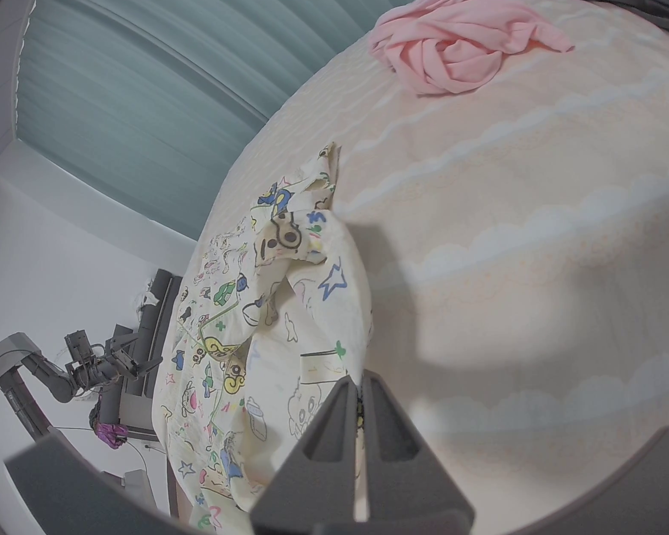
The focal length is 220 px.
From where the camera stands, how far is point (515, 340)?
7.1 cm

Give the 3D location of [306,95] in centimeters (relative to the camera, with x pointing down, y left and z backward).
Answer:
(-59.5, 10.8, -64.4)

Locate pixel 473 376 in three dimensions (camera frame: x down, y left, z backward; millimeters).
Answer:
(48, -59, -79)

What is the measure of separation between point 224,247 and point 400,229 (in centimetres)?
41.5

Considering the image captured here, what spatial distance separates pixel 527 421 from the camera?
0.055 metres

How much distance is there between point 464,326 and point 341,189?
165mm

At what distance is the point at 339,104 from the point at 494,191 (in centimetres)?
35.8

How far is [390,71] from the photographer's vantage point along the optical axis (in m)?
0.262

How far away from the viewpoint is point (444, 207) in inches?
4.69

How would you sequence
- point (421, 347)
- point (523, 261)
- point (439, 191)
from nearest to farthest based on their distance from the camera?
point (523, 261)
point (421, 347)
point (439, 191)

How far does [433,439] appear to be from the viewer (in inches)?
3.09

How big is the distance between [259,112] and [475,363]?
5.200ft

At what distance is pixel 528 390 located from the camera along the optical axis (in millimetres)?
60

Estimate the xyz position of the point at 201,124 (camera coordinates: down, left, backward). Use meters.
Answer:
(-0.942, 0.912, -1.197)

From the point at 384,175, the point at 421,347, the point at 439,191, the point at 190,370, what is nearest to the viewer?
the point at 421,347

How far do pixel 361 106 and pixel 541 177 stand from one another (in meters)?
0.273

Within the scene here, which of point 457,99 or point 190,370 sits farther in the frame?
point 190,370

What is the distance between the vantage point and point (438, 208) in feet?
0.401

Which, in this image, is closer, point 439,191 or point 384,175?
point 439,191

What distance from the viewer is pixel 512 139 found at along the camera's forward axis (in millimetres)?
97

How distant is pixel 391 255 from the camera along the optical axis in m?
0.136

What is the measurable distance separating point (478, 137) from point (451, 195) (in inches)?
2.04

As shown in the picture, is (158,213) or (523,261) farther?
(158,213)
